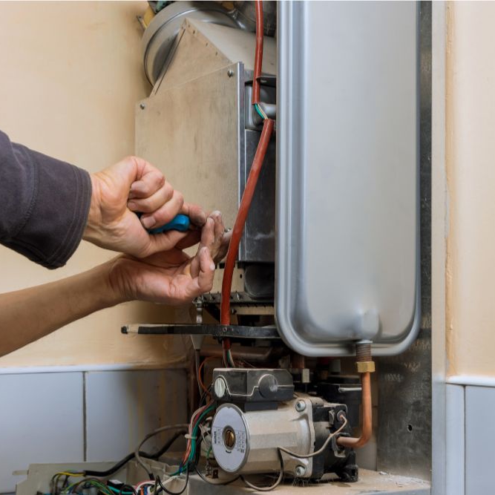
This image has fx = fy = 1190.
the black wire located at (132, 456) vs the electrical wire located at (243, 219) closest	the electrical wire
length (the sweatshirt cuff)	0.11 meters
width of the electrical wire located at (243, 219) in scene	0.01 meters
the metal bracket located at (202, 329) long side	0.19 meters
